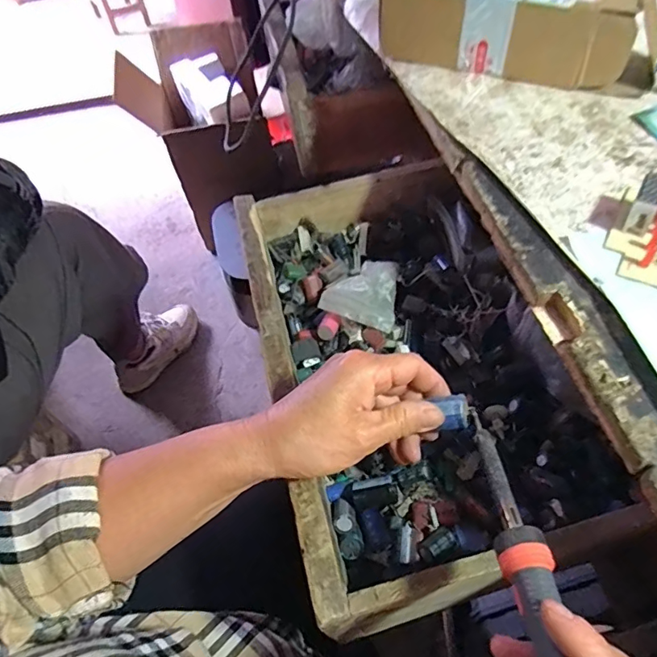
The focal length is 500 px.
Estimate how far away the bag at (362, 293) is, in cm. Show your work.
Edge pixels: (319, 299), (396, 299)
True span ≈ 7.0 cm
Apparent span = 396 - 319 = 77 px
Depth = focal length * true span / apparent span = 500 * 7.0 / 77 = 45.5 cm
